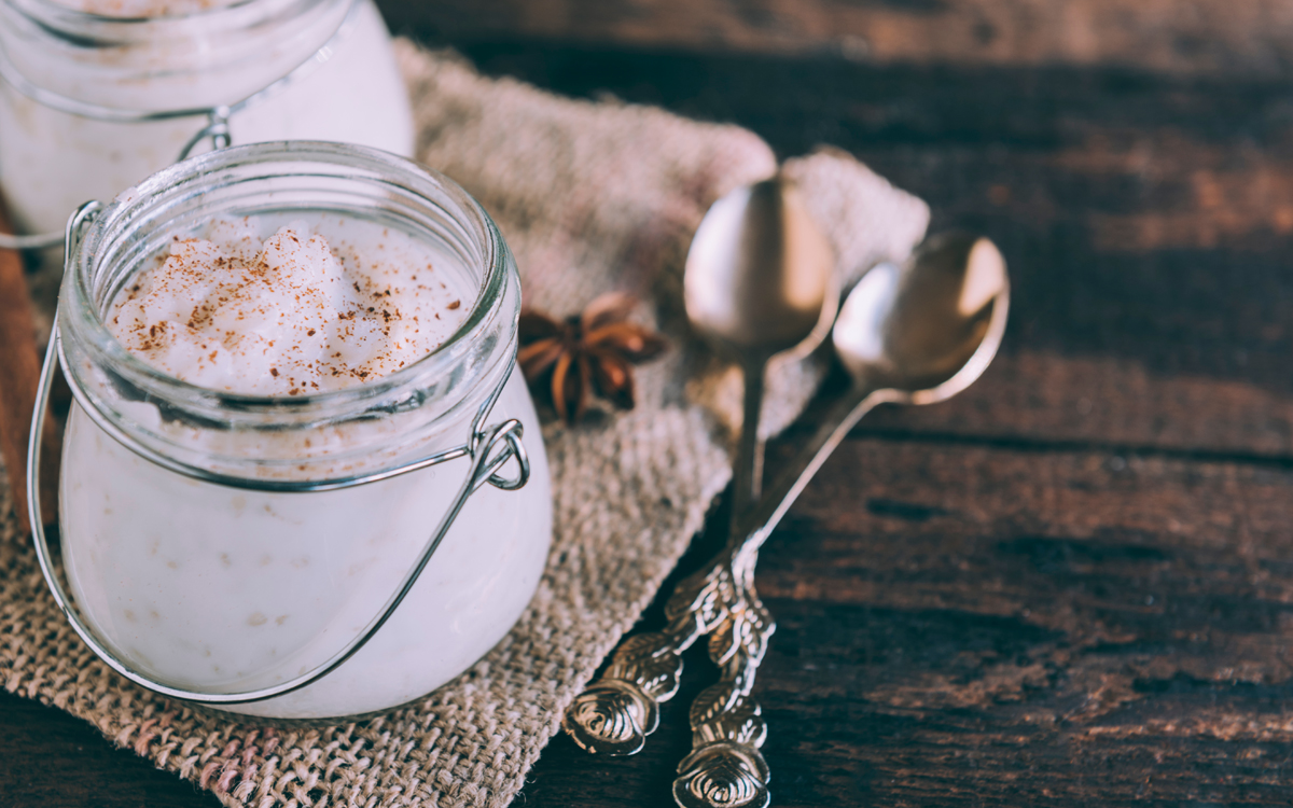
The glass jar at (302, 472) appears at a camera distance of 19 centimetres.
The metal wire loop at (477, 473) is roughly 8 centimetres across.
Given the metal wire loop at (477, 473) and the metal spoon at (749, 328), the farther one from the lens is the metal spoon.
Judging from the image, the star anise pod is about 3 centimetres long.
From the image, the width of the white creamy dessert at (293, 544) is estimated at 7 centimetres.
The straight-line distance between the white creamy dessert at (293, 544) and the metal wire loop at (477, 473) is 3 centimetres.
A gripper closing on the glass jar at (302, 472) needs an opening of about 8 centimetres.
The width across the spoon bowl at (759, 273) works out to 3 centimetres.
